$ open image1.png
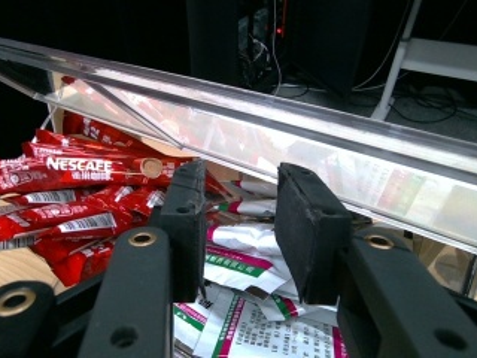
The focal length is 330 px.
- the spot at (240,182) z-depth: 20 cm.
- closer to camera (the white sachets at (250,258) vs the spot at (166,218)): The spot at (166,218).
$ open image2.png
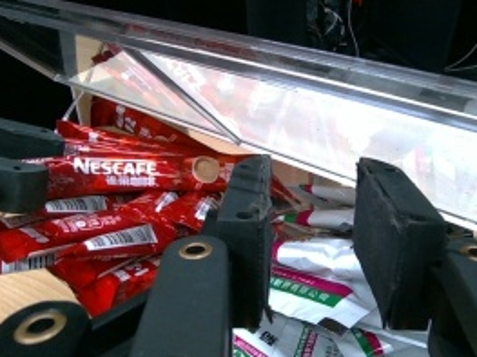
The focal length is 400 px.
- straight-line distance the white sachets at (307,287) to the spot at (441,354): 9 cm.
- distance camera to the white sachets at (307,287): 16 cm.
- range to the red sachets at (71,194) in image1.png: 21 cm.
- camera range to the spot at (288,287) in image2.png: 16 cm.
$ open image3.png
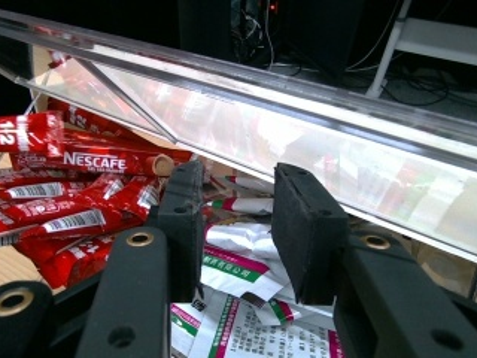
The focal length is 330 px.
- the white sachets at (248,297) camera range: 14 cm.
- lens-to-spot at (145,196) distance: 17 cm.
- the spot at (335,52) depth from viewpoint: 157 cm.
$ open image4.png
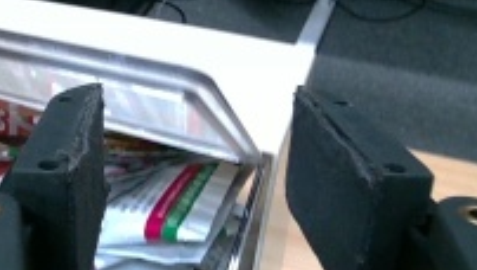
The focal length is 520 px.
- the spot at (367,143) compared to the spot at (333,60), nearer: The spot at (367,143).
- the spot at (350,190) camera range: 8 cm.
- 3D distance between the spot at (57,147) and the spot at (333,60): 169 cm.
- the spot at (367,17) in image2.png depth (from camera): 183 cm.
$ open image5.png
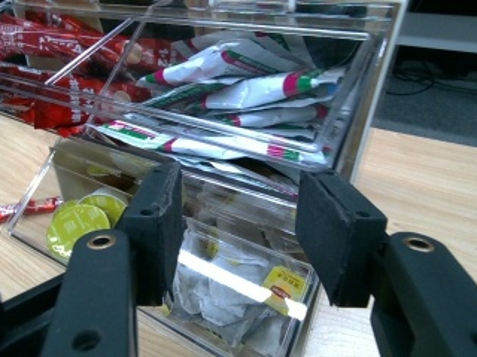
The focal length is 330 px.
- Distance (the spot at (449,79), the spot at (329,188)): 213 cm.
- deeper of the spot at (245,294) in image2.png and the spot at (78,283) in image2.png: The spot at (78,283) in image2.png.
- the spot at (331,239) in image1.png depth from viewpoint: 8 cm.
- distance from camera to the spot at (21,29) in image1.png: 98 cm.
